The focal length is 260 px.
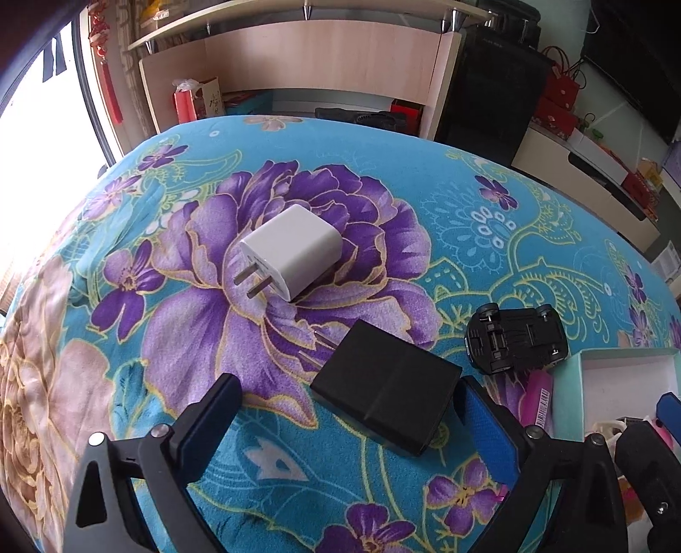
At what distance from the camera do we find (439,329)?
5.36 inches

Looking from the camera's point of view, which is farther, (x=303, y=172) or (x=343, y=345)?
(x=303, y=172)

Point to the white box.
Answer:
(626,368)

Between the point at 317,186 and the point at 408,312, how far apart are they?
0.398 ft

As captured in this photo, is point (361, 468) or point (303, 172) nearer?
point (361, 468)

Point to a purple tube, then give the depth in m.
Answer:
[541, 398], 0.110 m

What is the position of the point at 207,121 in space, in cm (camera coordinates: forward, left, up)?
(26.6, 19.4, 25.3)

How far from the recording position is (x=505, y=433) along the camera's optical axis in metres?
0.067

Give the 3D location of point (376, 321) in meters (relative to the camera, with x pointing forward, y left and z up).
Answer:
(0.137, -0.017, -0.011)

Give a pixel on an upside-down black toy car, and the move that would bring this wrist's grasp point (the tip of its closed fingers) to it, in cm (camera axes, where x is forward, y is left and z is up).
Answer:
[517,338], offset (-1.6, -9.0, 1.4)

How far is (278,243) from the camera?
13.1 cm

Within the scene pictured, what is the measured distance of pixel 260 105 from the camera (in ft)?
3.668

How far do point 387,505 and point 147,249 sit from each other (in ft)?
0.702

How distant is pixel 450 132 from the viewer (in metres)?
0.891

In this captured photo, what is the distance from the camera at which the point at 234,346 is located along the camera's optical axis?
12.3 centimetres

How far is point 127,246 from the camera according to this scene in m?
0.146

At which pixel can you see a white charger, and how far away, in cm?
[292,251], 12.8 cm

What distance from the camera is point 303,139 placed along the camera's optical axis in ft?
0.755

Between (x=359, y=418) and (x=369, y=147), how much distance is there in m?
0.239

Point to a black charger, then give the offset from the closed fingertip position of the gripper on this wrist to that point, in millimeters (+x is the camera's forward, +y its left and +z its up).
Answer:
(385, 394), offset (-38, -15, -1)

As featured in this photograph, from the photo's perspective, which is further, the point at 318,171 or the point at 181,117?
the point at 181,117

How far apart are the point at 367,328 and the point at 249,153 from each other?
215 mm
